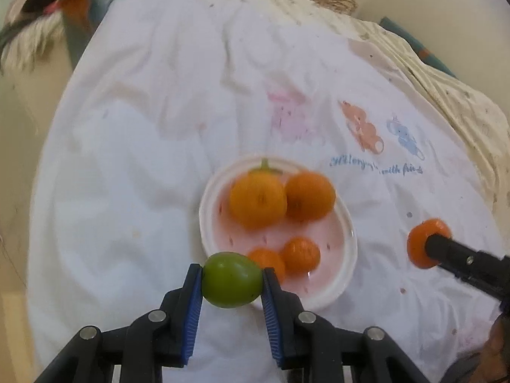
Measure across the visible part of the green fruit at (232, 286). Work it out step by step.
Physical size ≈ 2.8 cm
Endpoints: (232, 252), (232, 307)
Apparent size = 307 - 252 = 55 px
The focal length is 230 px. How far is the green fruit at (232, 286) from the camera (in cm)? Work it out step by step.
Distance = focal length × physical size / apparent size = 230 × 2.8 / 55 = 11.7 cm
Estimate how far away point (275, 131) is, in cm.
33.9
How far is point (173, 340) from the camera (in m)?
0.071
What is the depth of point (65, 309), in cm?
17.4
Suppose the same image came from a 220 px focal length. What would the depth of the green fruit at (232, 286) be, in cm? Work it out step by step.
Distance = focal length × physical size / apparent size = 220 × 2.8 / 55 = 11.2 cm
